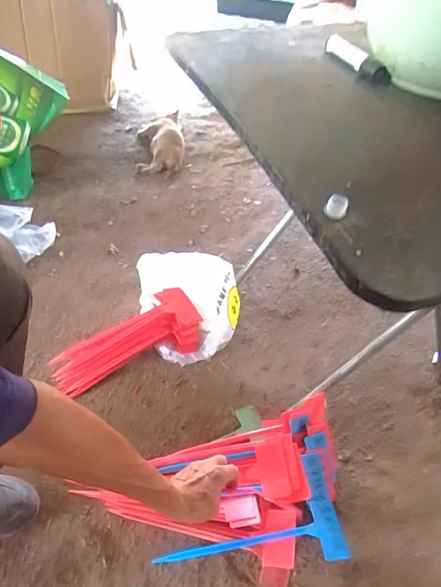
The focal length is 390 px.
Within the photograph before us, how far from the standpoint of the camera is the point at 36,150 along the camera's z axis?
4.391ft

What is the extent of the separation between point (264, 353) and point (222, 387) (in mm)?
132

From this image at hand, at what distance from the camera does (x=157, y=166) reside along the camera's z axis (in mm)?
1363

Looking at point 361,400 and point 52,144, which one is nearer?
point 361,400

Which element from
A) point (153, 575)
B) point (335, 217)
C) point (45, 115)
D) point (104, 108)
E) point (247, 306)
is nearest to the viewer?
point (335, 217)

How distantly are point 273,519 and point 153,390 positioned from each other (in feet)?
1.061

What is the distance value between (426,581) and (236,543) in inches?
12.15

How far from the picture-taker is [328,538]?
1.915ft

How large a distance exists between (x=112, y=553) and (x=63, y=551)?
7.6 cm

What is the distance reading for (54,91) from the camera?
1110mm

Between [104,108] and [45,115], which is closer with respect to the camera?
[45,115]

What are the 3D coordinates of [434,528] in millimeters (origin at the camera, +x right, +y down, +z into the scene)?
(360, 405, 640)

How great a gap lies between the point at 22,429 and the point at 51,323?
0.550 metres

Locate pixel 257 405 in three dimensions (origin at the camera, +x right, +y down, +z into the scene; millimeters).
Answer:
(69, 232, 759)

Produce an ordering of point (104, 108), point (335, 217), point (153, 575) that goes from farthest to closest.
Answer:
point (104, 108) > point (153, 575) > point (335, 217)

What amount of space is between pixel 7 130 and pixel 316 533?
3.823 ft

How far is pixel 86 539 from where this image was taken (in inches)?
21.16

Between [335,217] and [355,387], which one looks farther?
[355,387]

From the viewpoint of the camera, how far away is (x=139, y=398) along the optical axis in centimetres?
73.7

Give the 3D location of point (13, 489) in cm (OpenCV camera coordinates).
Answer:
(-32.8, 31.1, 53.6)

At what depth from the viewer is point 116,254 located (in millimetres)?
1060

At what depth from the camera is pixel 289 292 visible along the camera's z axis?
1.005m

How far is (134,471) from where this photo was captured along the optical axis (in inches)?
15.48
